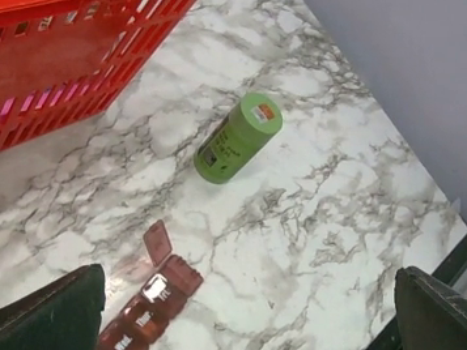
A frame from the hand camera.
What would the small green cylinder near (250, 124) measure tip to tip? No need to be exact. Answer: That's around 11 cm.
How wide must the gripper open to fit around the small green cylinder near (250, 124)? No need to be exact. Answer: About 5 cm, judging by the image.
